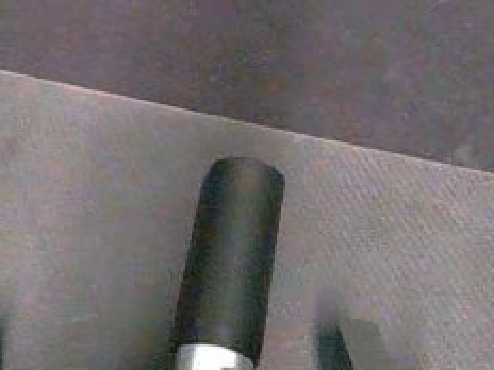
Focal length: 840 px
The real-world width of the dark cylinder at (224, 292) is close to 2 centimeters.
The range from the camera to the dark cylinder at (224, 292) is 18 centimeters.
